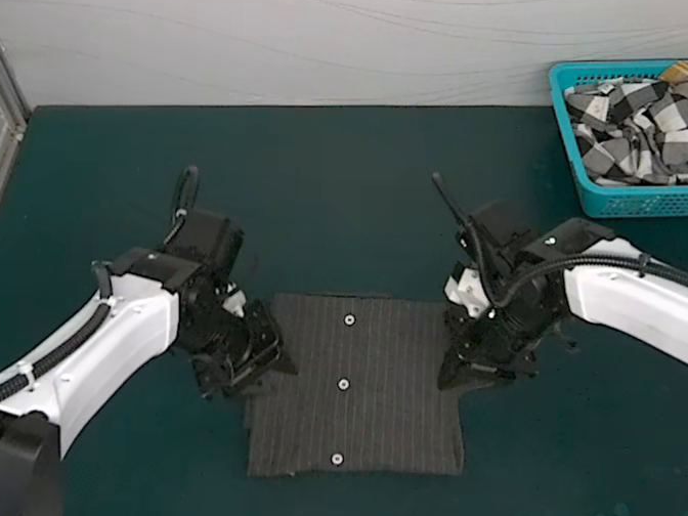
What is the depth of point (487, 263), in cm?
73.2
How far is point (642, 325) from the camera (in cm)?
58.8
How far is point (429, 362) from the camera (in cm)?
93.0
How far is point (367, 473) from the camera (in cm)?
85.7
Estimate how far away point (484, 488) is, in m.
0.853
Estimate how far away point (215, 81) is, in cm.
123.3
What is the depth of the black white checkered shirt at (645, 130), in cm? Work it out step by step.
Edge pixels: (645, 74), (645, 185)
True span ≈ 17.0 cm
Span in the image = 185 - 74 = 111 px
Focal length ≈ 750 px
Depth = focal length × true span / span in the image = 750 × 17.0 / 111 = 114.9 cm
